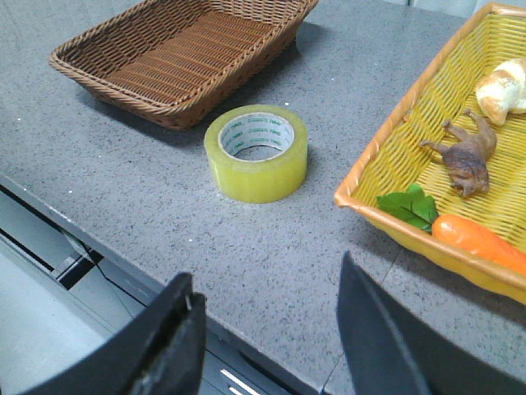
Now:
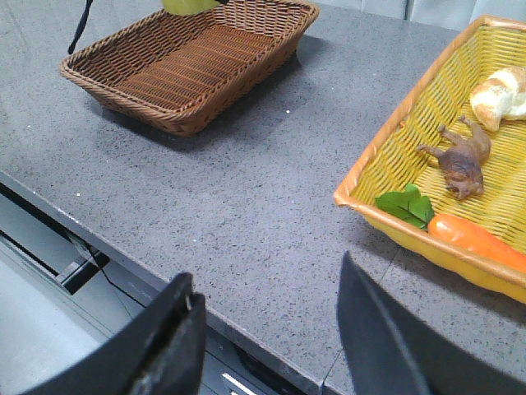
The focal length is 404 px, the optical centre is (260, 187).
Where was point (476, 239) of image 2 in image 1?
[481, 240]
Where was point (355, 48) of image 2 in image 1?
[356, 36]
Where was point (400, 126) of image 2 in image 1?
[403, 121]
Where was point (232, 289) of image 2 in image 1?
[229, 291]
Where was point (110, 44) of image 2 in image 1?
[101, 32]
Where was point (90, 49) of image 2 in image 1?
[81, 38]
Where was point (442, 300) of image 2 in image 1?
[445, 303]
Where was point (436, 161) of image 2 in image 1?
[439, 157]
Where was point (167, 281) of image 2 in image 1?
[162, 282]
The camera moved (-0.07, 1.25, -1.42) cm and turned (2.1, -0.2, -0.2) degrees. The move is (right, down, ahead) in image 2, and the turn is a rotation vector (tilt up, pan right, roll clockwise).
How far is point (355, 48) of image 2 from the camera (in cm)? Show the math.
In image 1: (356, 36)
Lens distortion: small
Without the rotation = (356, 36) rotated by (-2.1, 0.2, 0.2) degrees = (357, 53)
Shift in y = 53 - 48 = 5 px, too small to triangulate
Estimated depth ≈ 67.3 cm
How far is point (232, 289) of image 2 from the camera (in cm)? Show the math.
In image 1: (229, 291)
Lens distortion: small
Without the rotation = (229, 291) rotated by (-2.1, 0.2, 0.2) degrees = (230, 307)
Shift in y = 307 - 289 = 18 px
Pixels from centre = 307 - 187 = 120 px
Depth = (focal length * move down - pixels from centre * move ahead) / shift = (404 * 1.25 - 120 * (-1.42)) / 18 = (505 - (-170.4)) / 18 = 675.4 / 18 = 37.5 cm
